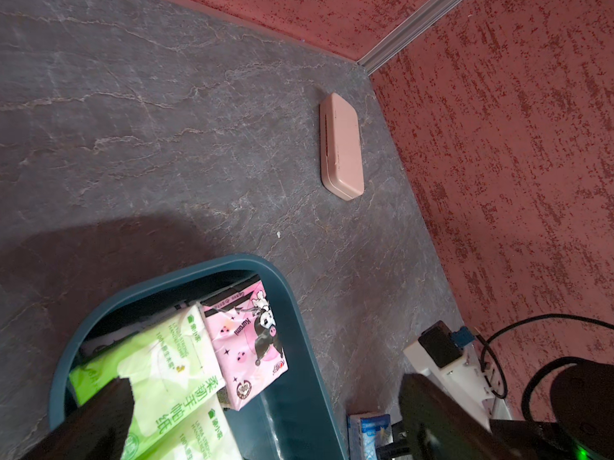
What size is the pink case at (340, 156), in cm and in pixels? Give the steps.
True size ≈ 16.8 cm
Edges: (334, 92), (344, 199)
Size in the image = √((344 - 334)² + (199 - 92)²) = 107 px
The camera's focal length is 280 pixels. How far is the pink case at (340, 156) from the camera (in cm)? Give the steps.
Depth = focal length · true size / size in the image = 280 · 16.8 / 107 = 44.0 cm
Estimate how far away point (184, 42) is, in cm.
32.2
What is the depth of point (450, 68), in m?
0.601
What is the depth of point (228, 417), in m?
0.237
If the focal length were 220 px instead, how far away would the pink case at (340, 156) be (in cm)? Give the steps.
Depth = focal length · true size / size in the image = 220 · 16.8 / 107 = 34.5 cm
